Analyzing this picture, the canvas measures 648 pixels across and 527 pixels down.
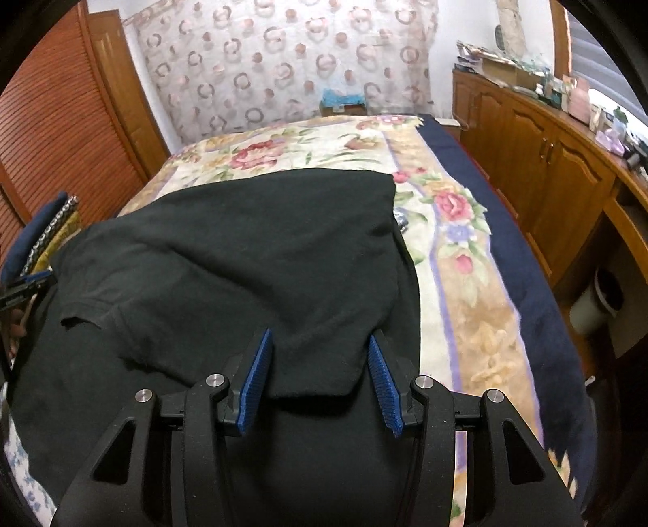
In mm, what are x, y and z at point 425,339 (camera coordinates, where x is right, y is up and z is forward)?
(178, -116, 375)

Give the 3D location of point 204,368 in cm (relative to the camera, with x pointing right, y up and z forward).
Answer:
(-6.6, -5.8, 12.8)

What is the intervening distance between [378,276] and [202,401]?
113 mm

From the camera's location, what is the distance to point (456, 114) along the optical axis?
144.1 centimetres

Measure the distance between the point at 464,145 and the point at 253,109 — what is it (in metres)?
1.641

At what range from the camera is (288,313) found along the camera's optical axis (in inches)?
5.33

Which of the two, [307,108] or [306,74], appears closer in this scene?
[306,74]

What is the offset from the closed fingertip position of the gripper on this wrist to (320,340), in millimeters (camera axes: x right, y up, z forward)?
(1, 1, -10)

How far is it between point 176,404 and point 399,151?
943 mm

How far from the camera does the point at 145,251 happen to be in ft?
0.655

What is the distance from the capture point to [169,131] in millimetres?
1689

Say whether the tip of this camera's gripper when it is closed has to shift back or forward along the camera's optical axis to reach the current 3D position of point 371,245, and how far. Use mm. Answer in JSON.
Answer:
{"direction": "forward", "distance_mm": 27}

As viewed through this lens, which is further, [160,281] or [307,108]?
[307,108]

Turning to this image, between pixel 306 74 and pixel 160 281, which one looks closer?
pixel 160 281

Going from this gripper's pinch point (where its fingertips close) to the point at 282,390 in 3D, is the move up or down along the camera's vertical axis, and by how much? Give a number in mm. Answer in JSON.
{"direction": "down", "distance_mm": 21}

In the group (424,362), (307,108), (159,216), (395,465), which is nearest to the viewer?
(395,465)

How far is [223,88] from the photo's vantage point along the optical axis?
1.448 meters

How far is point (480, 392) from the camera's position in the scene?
295mm

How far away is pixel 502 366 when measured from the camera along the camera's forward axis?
309 millimetres

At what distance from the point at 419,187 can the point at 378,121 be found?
0.598m

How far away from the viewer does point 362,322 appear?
0.399ft

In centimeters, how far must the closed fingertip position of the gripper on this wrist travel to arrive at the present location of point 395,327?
4.3

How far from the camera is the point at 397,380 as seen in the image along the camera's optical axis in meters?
0.079

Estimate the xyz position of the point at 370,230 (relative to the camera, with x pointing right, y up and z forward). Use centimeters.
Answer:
(3.5, 2.5, 16.2)

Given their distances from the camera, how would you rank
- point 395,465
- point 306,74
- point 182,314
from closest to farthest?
1. point 395,465
2. point 182,314
3. point 306,74

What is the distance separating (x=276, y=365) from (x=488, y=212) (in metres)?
0.669

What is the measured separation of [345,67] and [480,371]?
6.207 ft
